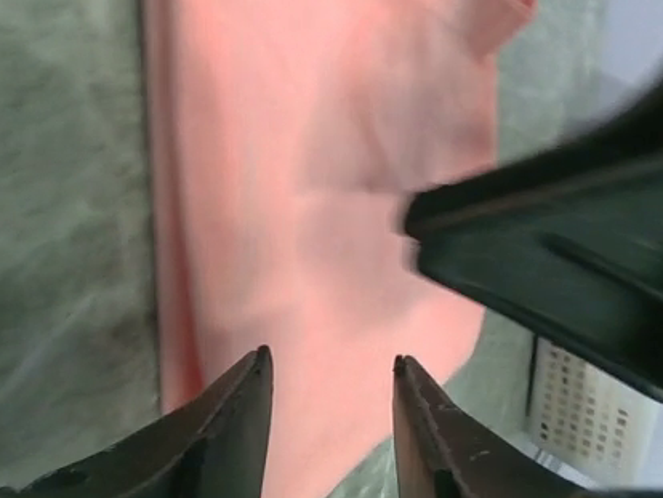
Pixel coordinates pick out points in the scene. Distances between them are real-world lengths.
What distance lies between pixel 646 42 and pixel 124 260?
2.219ft

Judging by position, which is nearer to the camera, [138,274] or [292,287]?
[138,274]

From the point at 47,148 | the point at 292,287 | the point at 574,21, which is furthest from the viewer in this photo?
the point at 574,21

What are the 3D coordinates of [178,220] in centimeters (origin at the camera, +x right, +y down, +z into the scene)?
(-4.2, -0.8, 17.7)

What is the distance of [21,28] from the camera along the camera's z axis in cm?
14.4

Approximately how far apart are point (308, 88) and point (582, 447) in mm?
476

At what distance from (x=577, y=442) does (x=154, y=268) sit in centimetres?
49.2

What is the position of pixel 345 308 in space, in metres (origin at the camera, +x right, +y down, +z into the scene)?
(0.005, 0.023, 0.243)

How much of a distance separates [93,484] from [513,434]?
0.55m

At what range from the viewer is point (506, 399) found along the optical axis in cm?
52.5

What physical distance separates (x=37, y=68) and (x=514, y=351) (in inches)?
18.14

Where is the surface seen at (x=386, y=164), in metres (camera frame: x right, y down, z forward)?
(0.023, -0.034, 0.258)

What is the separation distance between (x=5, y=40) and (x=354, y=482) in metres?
0.25

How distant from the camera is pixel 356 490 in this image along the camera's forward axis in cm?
30.9

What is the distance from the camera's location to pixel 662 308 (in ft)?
0.52

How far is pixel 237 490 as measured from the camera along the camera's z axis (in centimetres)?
10.8

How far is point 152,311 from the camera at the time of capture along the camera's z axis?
0.18 m

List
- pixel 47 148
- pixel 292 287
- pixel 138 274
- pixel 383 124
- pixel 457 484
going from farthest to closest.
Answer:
pixel 383 124 → pixel 292 287 → pixel 138 274 → pixel 47 148 → pixel 457 484

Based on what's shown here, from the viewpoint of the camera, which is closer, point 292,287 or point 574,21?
point 292,287

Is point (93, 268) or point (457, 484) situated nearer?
point (457, 484)

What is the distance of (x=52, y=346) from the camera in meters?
0.16

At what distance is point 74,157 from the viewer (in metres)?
0.16

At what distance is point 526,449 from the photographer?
61.8 centimetres
